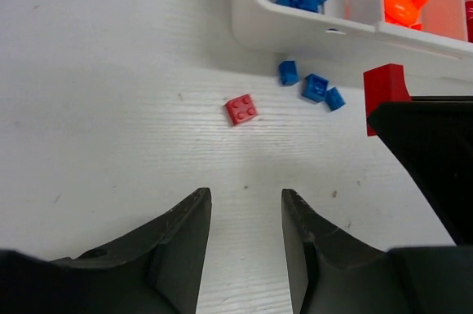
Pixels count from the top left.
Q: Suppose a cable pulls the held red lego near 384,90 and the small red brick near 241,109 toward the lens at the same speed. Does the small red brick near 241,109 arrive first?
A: no
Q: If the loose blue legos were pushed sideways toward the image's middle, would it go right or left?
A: left
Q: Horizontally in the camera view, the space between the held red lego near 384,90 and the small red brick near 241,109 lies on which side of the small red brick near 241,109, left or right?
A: right
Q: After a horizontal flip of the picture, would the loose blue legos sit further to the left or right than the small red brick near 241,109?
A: left
